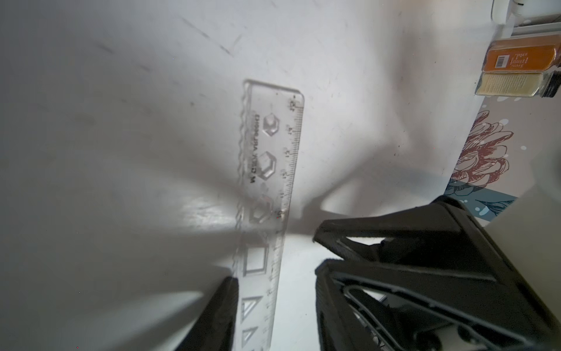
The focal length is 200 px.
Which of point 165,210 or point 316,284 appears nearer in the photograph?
point 165,210

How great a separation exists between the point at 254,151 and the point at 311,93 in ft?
0.124

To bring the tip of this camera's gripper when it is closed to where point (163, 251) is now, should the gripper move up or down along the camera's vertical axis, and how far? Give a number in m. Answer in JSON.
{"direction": "up", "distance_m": 0.023}

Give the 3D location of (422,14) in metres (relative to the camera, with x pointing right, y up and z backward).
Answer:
(0.107, 0.108, -0.144)

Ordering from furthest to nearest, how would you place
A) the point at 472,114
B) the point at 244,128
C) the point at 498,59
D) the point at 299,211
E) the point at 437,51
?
the point at 472,114, the point at 498,59, the point at 437,51, the point at 299,211, the point at 244,128

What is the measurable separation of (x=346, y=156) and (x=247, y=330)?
0.115 metres

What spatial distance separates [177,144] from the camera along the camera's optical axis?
63 millimetres

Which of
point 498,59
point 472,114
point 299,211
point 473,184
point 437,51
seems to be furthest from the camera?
point 473,184

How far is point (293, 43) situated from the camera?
0.078 metres

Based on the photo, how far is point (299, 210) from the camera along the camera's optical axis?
0.116 metres

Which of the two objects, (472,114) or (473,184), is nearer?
(472,114)

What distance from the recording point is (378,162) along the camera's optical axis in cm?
16.9

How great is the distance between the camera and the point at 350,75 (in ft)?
0.348

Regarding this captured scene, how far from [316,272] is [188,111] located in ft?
0.317

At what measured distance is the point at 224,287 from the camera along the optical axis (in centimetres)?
8.5

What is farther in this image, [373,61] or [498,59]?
[498,59]

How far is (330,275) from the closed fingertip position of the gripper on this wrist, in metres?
0.029

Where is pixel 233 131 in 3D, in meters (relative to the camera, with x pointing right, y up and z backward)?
(-0.016, 0.014, -0.074)

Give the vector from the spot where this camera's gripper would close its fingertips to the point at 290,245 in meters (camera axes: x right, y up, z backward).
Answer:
(0.008, 0.008, -0.026)

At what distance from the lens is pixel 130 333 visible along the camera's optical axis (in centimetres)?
7.2

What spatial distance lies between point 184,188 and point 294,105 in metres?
0.055

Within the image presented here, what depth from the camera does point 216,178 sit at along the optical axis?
76 mm

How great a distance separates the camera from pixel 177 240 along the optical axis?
73 mm

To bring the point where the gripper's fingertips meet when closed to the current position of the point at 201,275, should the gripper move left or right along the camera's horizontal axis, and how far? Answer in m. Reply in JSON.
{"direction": "left", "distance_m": 0.033}

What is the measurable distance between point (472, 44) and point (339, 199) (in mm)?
345

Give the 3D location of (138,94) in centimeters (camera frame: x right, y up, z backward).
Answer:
(-3.7, 1.9, -5.2)

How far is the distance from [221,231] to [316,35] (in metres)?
0.088
